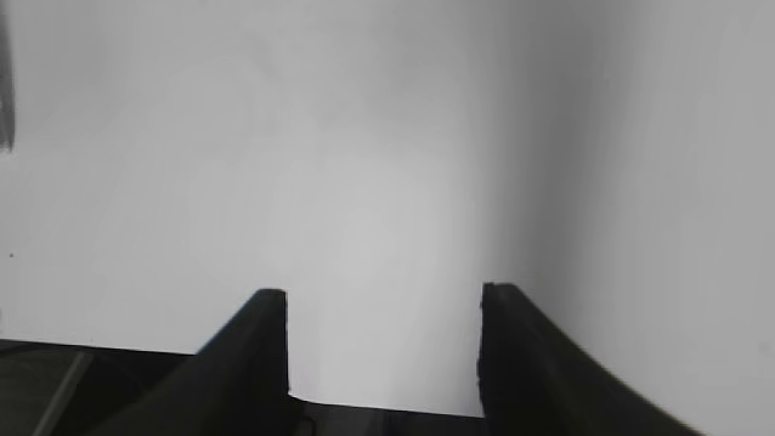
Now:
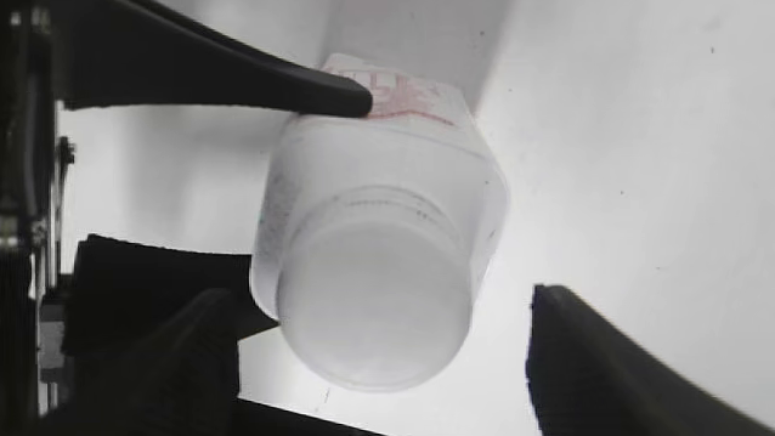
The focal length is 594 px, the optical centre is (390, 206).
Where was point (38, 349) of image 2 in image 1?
out of view
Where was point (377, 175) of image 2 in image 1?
out of view
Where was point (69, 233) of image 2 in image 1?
out of view
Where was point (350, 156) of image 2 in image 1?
out of view
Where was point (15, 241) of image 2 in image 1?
out of view
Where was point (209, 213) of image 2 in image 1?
out of view
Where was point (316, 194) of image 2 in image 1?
out of view
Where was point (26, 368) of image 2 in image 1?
out of view
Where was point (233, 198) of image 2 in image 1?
out of view
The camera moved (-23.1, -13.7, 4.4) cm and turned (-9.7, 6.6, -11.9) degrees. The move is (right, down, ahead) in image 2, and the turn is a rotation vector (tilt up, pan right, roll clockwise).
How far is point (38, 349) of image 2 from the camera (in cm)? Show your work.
Match in image 1: out of view, so can't triangulate
Estimated depth ≈ 14.9 cm
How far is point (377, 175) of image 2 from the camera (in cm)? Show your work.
Match in image 1: out of view, so can't triangulate
Estimated depth ≈ 12.7 cm
